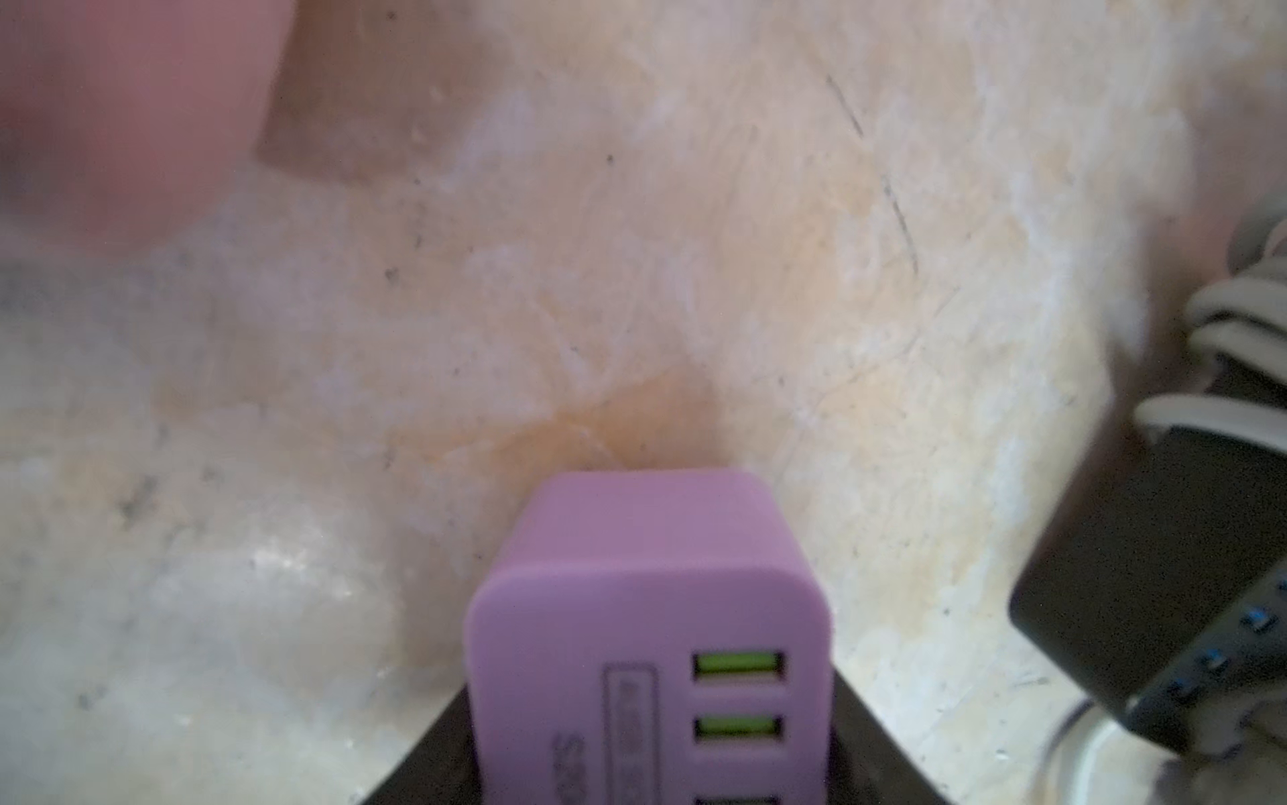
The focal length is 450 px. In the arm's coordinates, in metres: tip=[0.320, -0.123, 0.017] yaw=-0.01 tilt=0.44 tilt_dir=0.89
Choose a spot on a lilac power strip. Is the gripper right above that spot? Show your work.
Lilac power strip: at (650, 618)
Where the gripper would land: (650, 653)
Gap right in the picture ≈ -0.009 m
Gap up in the picture ≈ 0.028 m
Picture right, in the arm's axes = (cos(yaw), sin(yaw)) = (cos(-0.01), sin(-0.01)) = (1.000, -0.010)
Picture up, in the arm's axes = (-sin(yaw), cos(yaw)) = (0.010, 1.000)
Move = gap right · picture right + gap up · picture up = -0.009 · (1.000, -0.010) + 0.028 · (0.010, 1.000) = (-0.009, 0.028) m
New position = tip + move = (0.320, -0.123) + (-0.009, 0.028) = (0.311, -0.095) m
Distance to move = √((-0.009)² + 0.028²) = 0.029 m
Lined up (within 0.02 m)? 0.029 ≥ 0.02, so no
